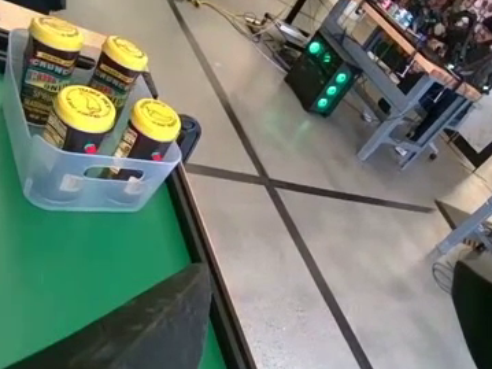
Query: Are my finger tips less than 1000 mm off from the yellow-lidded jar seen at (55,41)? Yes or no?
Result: Yes.
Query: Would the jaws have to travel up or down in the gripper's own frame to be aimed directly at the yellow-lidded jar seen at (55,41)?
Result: Up.
